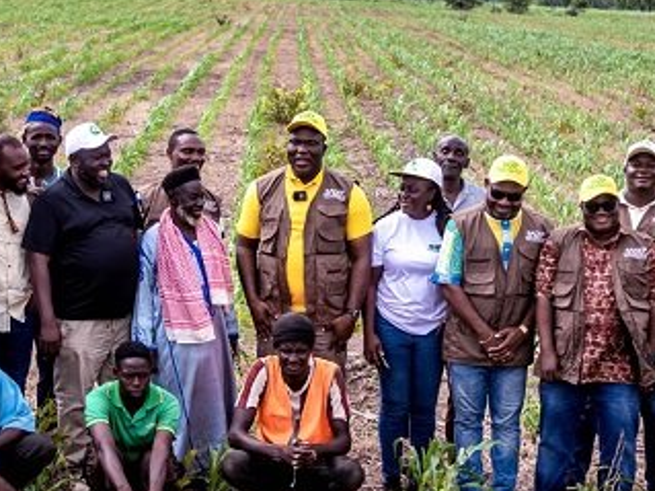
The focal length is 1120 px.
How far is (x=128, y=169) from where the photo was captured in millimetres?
12365

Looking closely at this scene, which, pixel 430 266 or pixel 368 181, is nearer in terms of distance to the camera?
pixel 430 266

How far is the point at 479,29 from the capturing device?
46.0 meters

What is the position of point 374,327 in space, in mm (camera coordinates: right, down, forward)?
(215, 378, 5164)

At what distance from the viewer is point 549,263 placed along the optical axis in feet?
16.1

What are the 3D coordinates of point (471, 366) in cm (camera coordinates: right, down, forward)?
(64, 54, 501)

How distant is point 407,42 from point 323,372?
108 feet

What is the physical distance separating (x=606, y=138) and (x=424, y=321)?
12736 millimetres

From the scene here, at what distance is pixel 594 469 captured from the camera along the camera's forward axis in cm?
584

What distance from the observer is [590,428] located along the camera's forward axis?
520cm

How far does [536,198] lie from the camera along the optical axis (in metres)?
11.3

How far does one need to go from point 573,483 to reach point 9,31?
31.5 m

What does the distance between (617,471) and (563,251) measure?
3.35ft

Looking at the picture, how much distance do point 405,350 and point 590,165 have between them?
9413mm

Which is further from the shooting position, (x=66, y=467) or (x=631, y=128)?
(x=631, y=128)

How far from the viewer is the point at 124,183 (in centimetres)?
501

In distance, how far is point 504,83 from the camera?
24.9 m

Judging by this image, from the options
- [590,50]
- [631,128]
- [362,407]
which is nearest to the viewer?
[362,407]

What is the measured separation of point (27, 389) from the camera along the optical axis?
6.50 m

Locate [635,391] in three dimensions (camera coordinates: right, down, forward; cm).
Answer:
(133, 63, 494)

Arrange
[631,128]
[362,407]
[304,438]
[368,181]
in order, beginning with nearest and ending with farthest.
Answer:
[304,438], [362,407], [368,181], [631,128]

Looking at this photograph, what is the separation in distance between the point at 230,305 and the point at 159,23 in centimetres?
3611

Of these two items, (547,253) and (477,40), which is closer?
(547,253)
